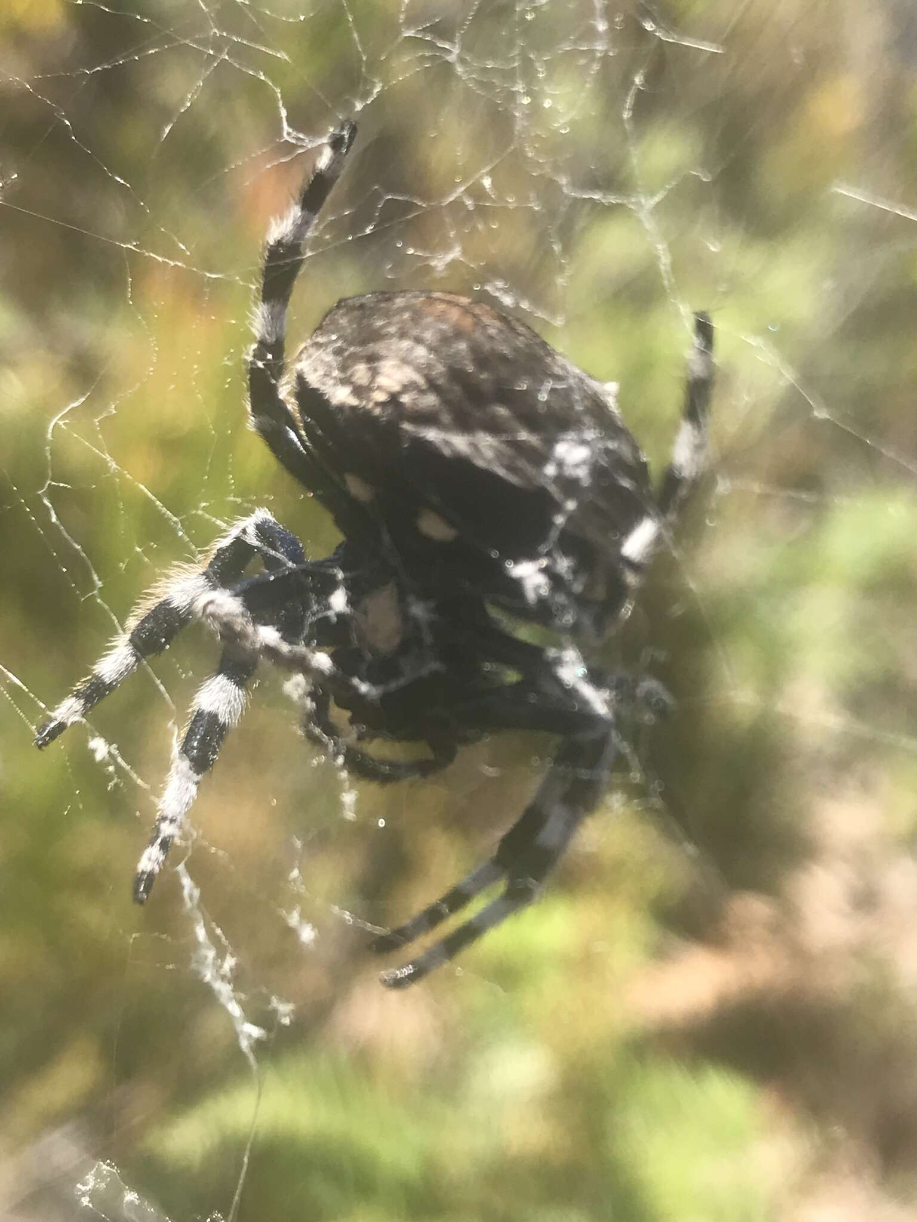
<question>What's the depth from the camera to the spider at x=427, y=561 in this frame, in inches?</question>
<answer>Depth: 2.1 in.</answer>
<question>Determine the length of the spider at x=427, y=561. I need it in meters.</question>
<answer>Best guess, 0.041 m.</answer>
